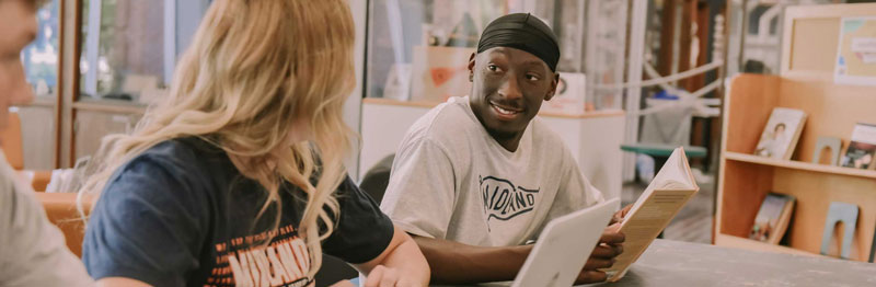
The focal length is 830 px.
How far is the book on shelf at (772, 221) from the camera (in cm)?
379.5
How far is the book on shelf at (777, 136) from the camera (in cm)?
368.8
